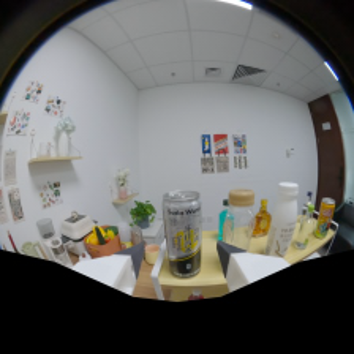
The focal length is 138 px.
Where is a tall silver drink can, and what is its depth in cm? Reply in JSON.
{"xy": [182, 233], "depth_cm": 17.0}
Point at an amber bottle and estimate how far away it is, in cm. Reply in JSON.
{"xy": [261, 222], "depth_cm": 27.2}
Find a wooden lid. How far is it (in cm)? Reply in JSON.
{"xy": [241, 198], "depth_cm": 16.7}
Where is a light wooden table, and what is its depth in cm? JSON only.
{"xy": [208, 272], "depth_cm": 19.2}
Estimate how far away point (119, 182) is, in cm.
137.8
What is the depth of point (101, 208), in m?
1.105
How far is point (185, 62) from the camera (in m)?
1.295
